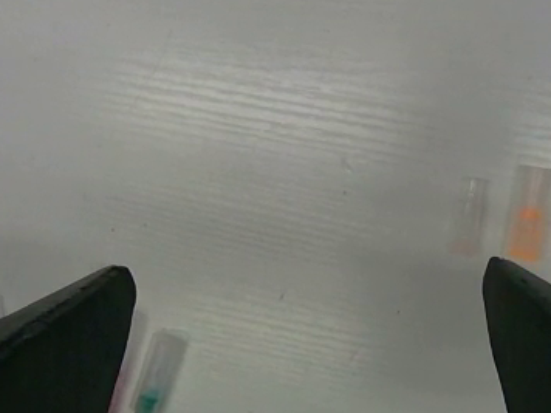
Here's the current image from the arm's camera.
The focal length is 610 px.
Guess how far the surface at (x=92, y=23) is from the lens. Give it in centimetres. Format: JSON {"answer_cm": 30.3}
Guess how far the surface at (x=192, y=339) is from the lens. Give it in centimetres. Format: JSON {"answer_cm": 29.9}
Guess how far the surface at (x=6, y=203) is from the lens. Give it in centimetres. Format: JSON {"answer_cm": 32.7}
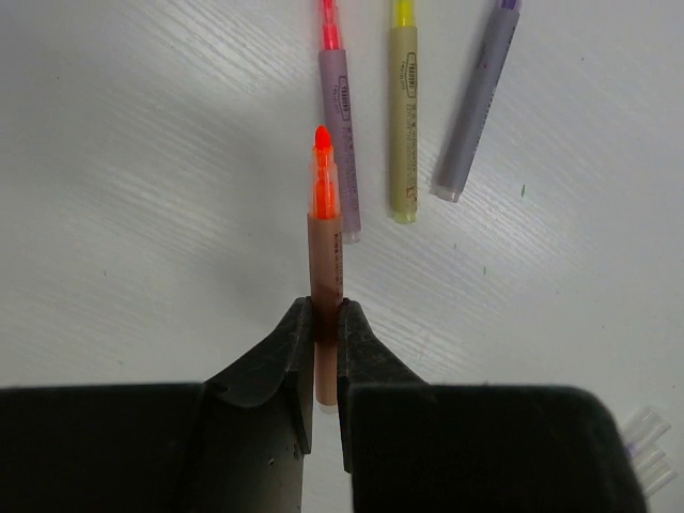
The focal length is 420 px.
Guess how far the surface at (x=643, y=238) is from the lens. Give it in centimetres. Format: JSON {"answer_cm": 22.0}
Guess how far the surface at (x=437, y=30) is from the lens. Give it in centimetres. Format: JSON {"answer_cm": 17.2}
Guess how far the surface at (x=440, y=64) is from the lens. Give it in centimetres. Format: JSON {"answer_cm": 17.6}
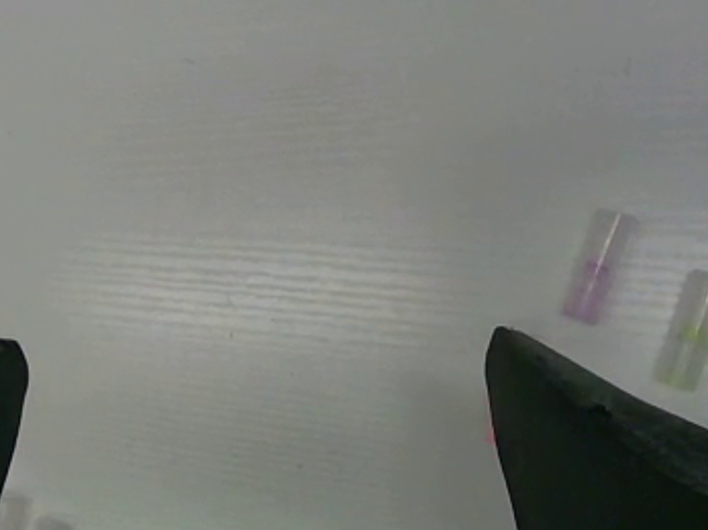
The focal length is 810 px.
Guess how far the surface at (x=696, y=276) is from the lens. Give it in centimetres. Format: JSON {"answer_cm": 27.3}
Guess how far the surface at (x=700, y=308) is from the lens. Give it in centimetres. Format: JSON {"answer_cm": 27.2}
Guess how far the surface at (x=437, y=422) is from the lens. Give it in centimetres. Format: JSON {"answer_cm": 29.2}
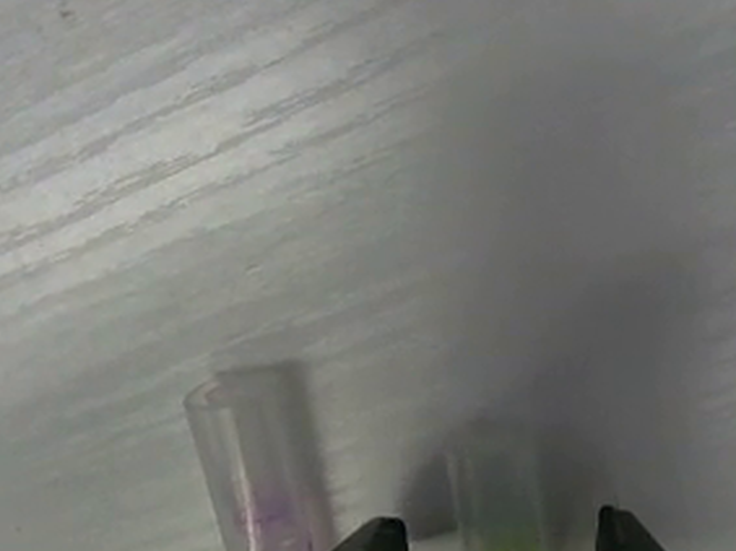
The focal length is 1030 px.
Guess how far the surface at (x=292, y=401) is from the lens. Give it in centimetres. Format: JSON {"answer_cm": 14.8}
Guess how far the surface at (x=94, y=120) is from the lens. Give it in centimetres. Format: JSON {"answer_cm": 14.2}
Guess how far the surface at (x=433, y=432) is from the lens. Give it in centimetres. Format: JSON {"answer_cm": 14.5}
